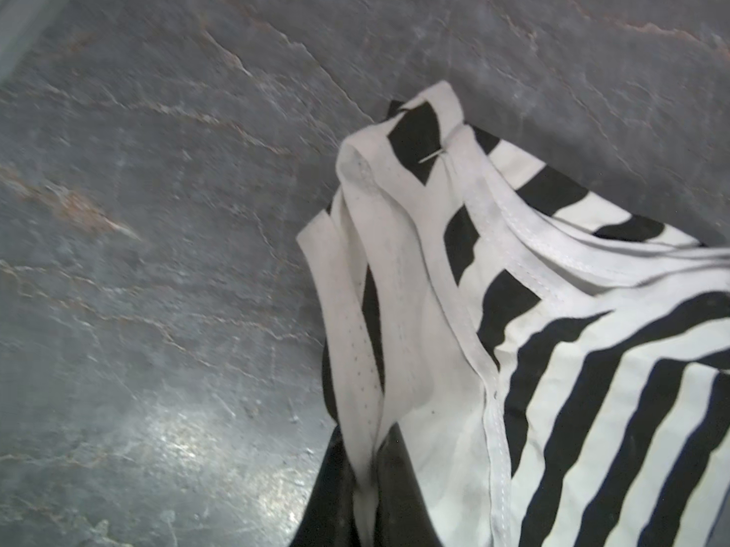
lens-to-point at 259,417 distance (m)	0.148
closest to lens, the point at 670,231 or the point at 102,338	point at 102,338
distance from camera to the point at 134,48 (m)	0.132
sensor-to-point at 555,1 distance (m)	0.161
